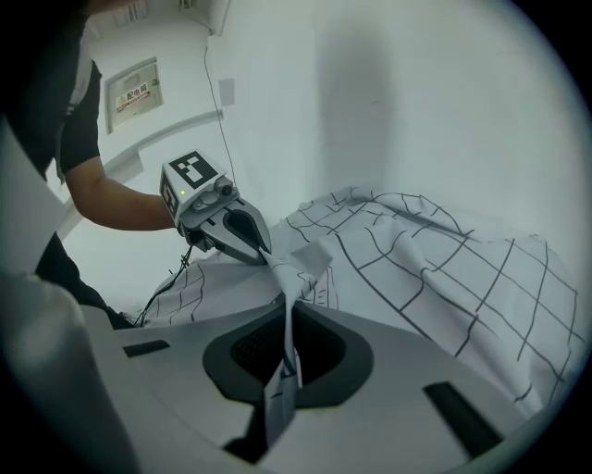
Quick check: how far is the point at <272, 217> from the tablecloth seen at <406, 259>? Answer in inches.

36.3 inches

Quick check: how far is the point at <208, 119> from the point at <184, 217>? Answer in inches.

43.3 inches

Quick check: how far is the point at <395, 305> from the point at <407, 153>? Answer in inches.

12.0 inches

